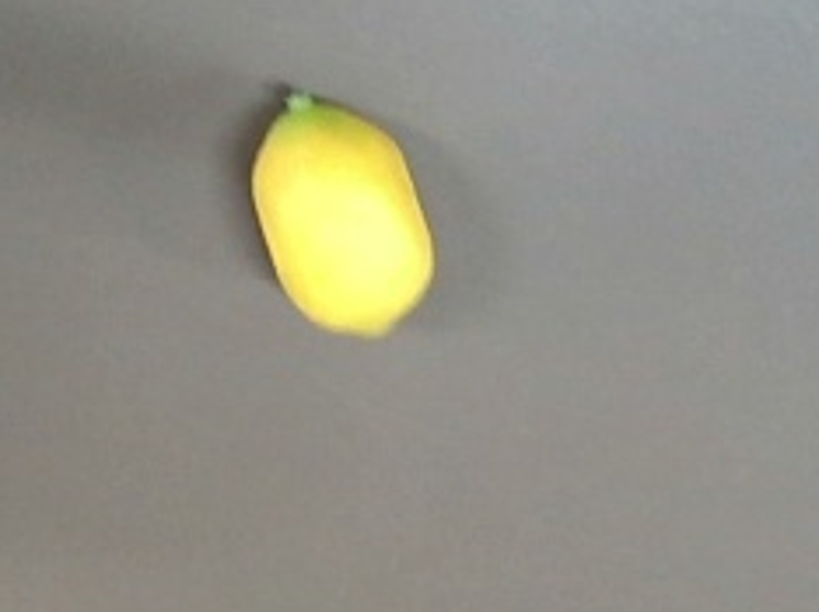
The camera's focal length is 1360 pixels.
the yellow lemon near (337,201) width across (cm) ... 5
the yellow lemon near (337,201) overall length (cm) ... 9
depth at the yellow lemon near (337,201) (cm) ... 47
